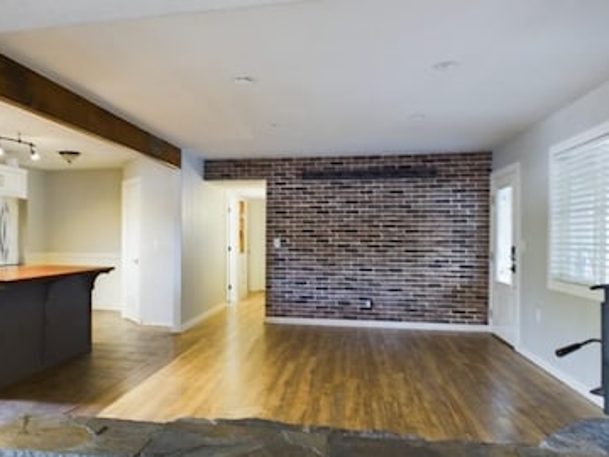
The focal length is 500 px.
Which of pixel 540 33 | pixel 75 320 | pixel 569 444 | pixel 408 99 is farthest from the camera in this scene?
pixel 75 320

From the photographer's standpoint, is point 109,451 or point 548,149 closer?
point 109,451

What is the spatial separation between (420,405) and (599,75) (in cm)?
255

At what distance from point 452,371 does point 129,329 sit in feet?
12.6

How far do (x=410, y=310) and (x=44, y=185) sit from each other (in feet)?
19.1

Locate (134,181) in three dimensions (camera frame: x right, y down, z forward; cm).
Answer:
(-234, -64, 661)

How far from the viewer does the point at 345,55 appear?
2.87 m

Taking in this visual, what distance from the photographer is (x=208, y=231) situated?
7315 millimetres

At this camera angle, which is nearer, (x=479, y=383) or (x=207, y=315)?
(x=479, y=383)

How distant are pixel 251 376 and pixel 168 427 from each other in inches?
122

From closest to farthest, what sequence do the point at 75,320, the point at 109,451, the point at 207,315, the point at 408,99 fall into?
the point at 109,451 → the point at 408,99 → the point at 75,320 → the point at 207,315

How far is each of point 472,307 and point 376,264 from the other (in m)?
1.30

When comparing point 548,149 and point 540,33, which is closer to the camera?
point 540,33

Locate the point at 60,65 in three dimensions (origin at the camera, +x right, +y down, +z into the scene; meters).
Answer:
(-1.50, -1.00, 2.86)

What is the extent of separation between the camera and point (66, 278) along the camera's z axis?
4.47 metres

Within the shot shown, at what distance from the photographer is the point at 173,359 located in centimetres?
474

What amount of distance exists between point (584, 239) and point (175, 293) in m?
4.29

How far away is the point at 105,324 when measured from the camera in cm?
649

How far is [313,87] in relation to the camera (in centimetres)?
351

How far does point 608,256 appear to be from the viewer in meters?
3.77

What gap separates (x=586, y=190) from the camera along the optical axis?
4.13 m

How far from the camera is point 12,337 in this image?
12.6 ft

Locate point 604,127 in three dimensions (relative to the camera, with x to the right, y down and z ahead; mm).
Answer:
(2077, -712, 3733)
